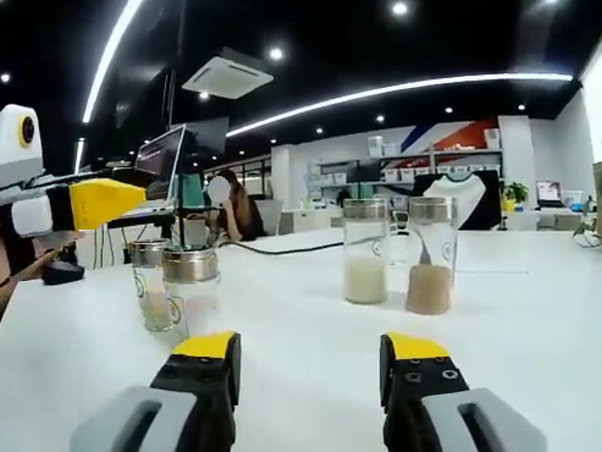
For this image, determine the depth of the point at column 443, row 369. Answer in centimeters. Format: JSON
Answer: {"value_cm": 6.5}
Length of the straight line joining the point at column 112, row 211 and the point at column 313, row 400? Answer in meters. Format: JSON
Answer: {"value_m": 0.171}
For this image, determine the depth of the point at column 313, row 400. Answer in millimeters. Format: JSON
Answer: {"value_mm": 134}
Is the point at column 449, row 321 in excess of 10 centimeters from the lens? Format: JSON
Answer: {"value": true}
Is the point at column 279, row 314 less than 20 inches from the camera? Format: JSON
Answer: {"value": true}
